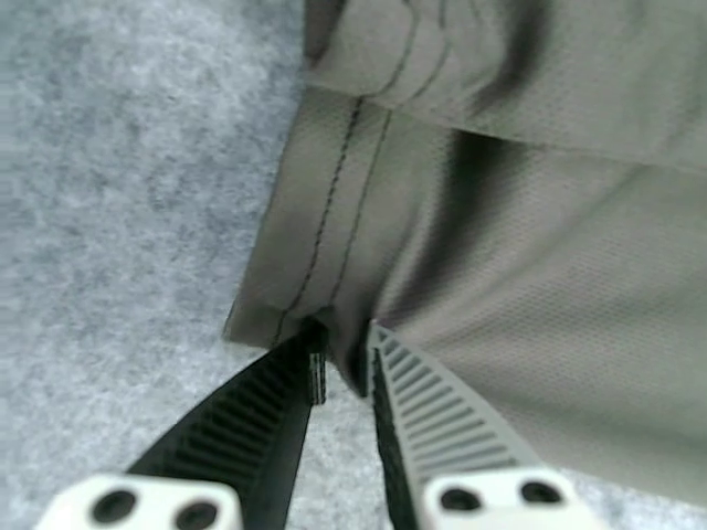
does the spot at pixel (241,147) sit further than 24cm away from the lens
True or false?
false
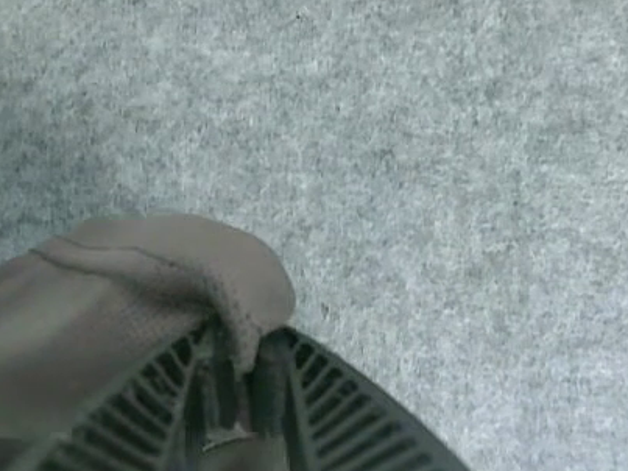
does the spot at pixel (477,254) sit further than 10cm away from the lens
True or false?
true
